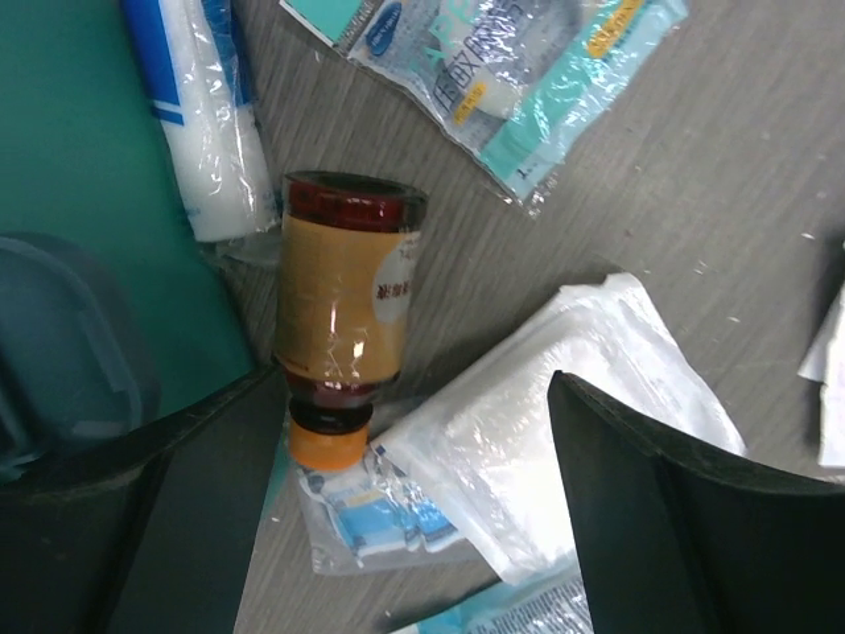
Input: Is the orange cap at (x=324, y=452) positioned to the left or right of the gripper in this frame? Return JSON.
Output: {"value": "left"}
